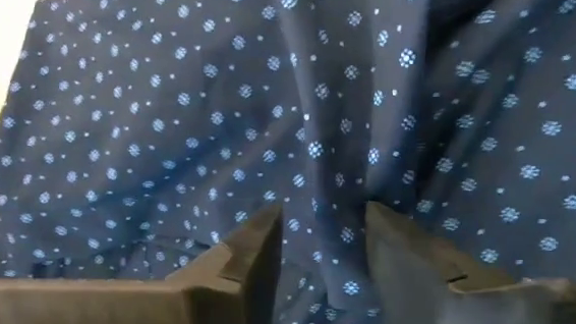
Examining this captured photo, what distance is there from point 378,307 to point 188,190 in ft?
0.285

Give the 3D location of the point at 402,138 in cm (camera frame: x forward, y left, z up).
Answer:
(9.7, -3.4, 0.7)

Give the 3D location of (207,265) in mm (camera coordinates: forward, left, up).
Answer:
(64, 16, -20)

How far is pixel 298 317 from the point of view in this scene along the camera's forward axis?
0.121 meters

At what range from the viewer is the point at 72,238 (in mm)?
158

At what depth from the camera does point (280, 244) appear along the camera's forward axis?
3.76 inches

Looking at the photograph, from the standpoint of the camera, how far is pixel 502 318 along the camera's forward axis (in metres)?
0.045

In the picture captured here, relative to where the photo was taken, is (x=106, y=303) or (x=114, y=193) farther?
(x=114, y=193)

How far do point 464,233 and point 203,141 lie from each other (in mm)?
100

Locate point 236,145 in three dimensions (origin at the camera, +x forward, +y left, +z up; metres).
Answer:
(0.131, 0.020, 0.007)

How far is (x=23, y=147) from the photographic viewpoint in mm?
161

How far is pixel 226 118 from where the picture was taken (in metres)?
0.127

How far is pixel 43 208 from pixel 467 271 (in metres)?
0.174

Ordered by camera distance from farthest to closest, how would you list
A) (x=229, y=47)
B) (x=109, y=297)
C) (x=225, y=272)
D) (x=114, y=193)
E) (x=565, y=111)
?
(x=114, y=193)
(x=229, y=47)
(x=565, y=111)
(x=225, y=272)
(x=109, y=297)

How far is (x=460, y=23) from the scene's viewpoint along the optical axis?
0.330 feet

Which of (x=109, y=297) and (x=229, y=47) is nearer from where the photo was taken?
(x=109, y=297)

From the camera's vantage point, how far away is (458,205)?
0.106 metres

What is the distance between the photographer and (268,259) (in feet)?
0.255

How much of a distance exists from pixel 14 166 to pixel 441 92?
0.191m

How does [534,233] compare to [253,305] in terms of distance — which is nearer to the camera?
[253,305]

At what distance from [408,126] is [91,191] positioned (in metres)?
0.133

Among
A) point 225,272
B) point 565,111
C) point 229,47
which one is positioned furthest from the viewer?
point 229,47
